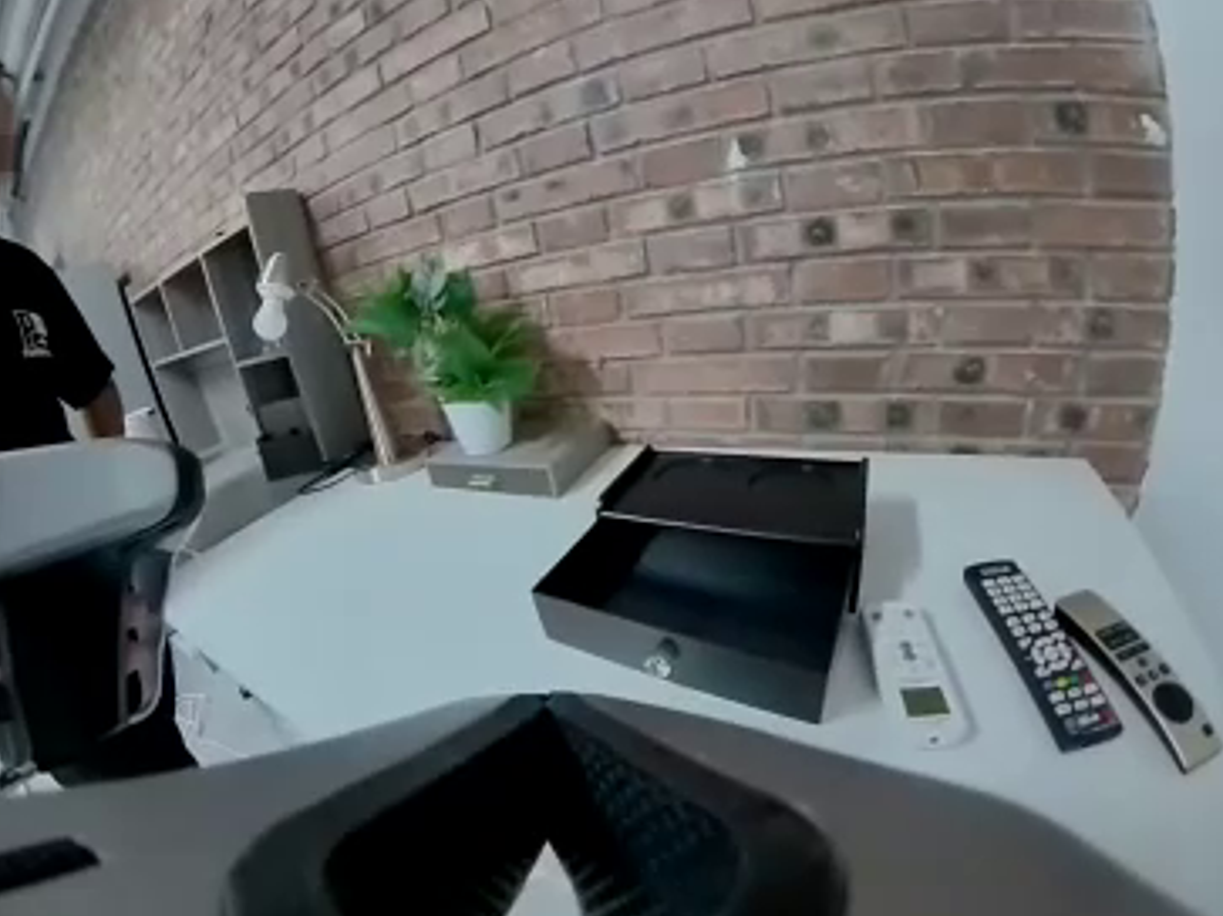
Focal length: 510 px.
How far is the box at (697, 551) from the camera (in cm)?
46.6
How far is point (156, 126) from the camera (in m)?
1.18
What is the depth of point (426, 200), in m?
0.83
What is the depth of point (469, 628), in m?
0.48
